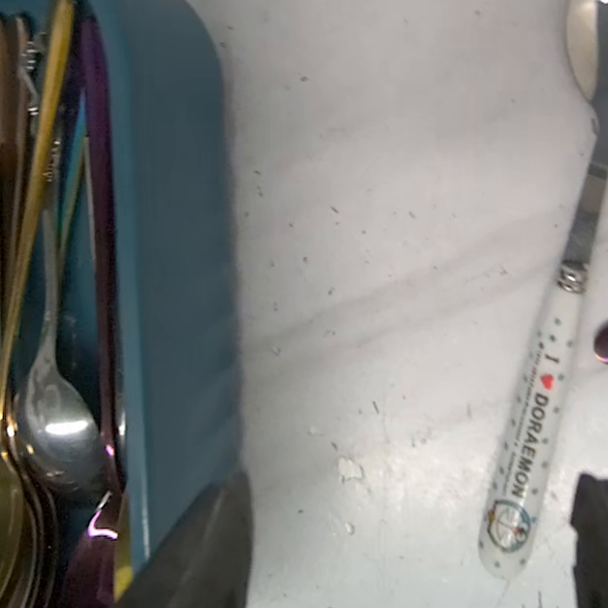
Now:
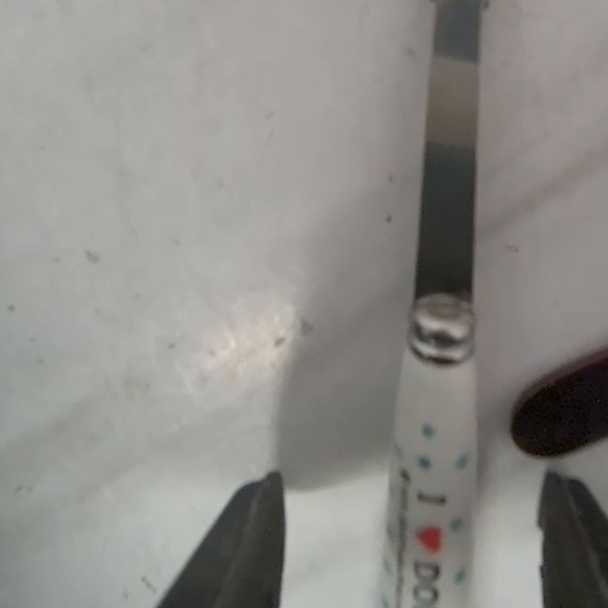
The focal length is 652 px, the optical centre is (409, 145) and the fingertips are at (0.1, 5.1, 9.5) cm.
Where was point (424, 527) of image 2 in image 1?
[545, 374]
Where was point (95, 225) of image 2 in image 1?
[419, 200]
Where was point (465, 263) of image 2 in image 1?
[586, 253]
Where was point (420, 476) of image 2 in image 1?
[548, 346]
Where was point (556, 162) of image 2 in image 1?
out of view
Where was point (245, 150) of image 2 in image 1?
[499, 180]
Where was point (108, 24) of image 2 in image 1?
[455, 115]
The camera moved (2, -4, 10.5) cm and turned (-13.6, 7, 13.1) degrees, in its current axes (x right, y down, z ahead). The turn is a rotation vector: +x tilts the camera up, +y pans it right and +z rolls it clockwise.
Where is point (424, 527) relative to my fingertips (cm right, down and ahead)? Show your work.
In image 1: (545, 374)
Lens distortion: small
With the camera's turn undone = (545, 374) rotated by (13.6, -7, -13.1) degrees = (487, 184)
Shift in y = 184 - 527 = -343 px
Pixels from centre = 184 - 145 = 39 px
Depth = (focal length · move down - pixels from centre · move ahead) / shift = (652 · (-4) - 39 · 10.5) / (-343) = (-2608 - 409.5) / (-343) = -3017.5 / (-343) = 8.8 cm
Right of the camera ≈ 0.2 cm
Down from the camera ≈ 4.8 cm
From the fingertips = (right, down, depth) - fingertips = (0.2, 4.8, 8.8) - (0.1, 5.1, 9.5) = (0.1, -0.3, -0.7) cm
Between the fingers? yes
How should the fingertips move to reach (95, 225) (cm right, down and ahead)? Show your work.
In image 1: (419, 200)
Lens distortion: small
With the camera's turn undone = (419, 200) rotated by (13.6, -7, -13.1) degrees = (334, 51)
Shift in x = 334 - 95 = 239 px
Pixels from centre = 334 - 409 = -75 px
Depth = (focal length · move right - pixels from centre · move ahead) / shift = (652 · 2 - (-75) · 10.5) / 239 = (1304 - (-787.5)) / 239 = 2091.5 / 239 = 8.8 cm
Right of the camera = (x - centre x) · depth / focal length = (95 - 409) · 8.8 / 652 = -4.2 cm
Down from the camera = (y - centre y) · depth / focal length = (225 - 145) · 8.8 / 652 = 1.1 cm
From the fingertips = (right, down, depth) - fingertips = (-4.2, 1.1, 8.8) - (0.1, 5.1, 9.5) = (-4.3, -4.0, -0.7) cm
Between the fingers? no
